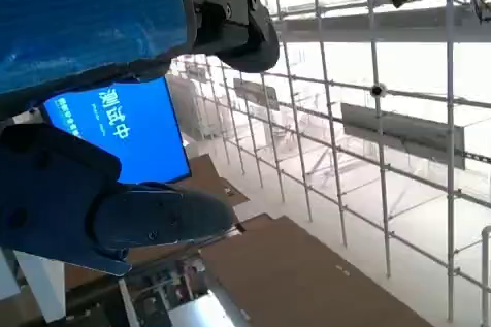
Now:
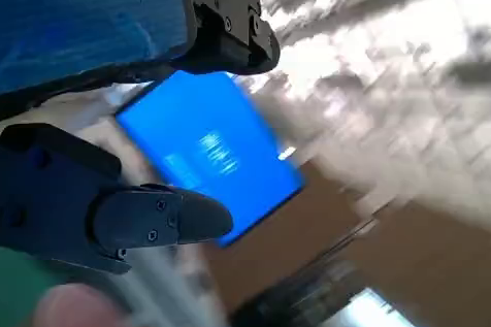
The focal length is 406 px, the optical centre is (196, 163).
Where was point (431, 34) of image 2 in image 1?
[346, 72]
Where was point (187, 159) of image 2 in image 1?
[84, 110]
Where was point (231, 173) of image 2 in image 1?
[126, 139]
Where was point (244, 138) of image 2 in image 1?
[152, 107]
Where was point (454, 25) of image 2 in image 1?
[366, 70]
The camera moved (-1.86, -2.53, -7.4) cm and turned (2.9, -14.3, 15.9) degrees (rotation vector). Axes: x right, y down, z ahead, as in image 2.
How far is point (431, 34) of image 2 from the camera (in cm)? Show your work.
Same point in image 1: (346, 72)
Lens distortion: small
With the camera's turn undone = (346, 72) rotated by (-2.9, 14.3, -15.9) degrees = (438, 26)
Disparity in y = 26 − 34 = -8 px, too small to triangulate
Estimated depth ≈ 299.1 cm
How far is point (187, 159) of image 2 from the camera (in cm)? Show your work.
Same point in image 1: (84, 110)
Lens distortion: small
With the camera's turn undone = (84, 110) rotated by (-2.9, 14.3, -15.9) degrees = (180, 150)
Disparity in y = 150 − 159 = -9 px, too small to triangulate
Estimated depth ≈ 121.3 cm
